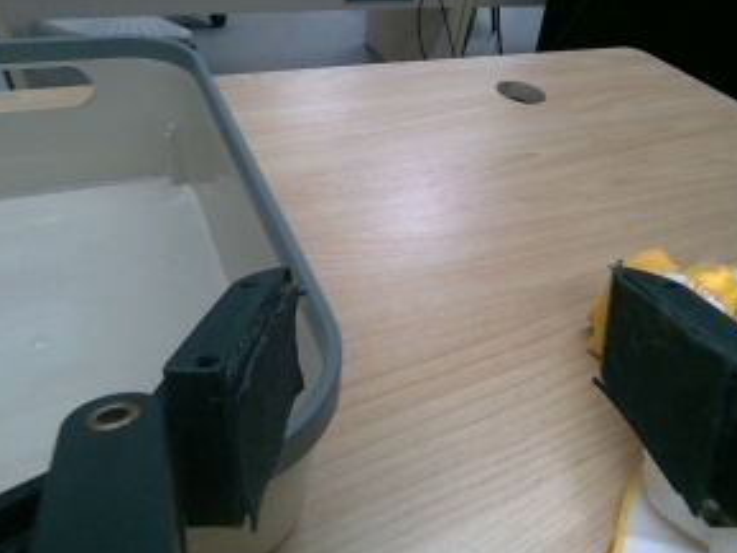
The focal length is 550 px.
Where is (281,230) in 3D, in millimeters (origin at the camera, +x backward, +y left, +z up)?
(-194, 30, 16)

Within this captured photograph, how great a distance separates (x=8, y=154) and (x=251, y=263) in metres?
0.18

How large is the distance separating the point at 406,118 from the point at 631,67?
331 mm

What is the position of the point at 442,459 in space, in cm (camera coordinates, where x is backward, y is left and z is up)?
(-23.2, -3.2, -7.8)

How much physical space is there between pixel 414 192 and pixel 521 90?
0.750 ft

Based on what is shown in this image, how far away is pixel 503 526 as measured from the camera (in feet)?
0.70

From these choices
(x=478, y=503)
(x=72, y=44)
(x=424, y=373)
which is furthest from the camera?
(x=72, y=44)

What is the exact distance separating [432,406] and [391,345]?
0.04m

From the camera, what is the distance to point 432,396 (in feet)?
0.84

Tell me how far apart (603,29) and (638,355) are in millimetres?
1509

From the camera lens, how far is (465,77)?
0.54m

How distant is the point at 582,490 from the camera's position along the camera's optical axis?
0.23 m

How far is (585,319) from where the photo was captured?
30.4cm

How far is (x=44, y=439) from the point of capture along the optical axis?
8.74 inches

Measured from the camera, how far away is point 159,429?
0.06m

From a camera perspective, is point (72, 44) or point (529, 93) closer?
point (72, 44)

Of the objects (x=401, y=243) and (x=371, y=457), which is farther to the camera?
(x=401, y=243)

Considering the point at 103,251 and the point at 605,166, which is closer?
the point at 103,251

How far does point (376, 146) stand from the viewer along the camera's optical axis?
1.369 ft

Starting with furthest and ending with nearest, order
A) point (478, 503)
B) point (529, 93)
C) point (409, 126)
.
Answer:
1. point (529, 93)
2. point (409, 126)
3. point (478, 503)

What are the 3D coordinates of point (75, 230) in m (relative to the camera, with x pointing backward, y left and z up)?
(-0.310, 0.162, 0.025)

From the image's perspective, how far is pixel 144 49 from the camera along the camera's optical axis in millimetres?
302

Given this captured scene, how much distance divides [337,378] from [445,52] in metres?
1.65
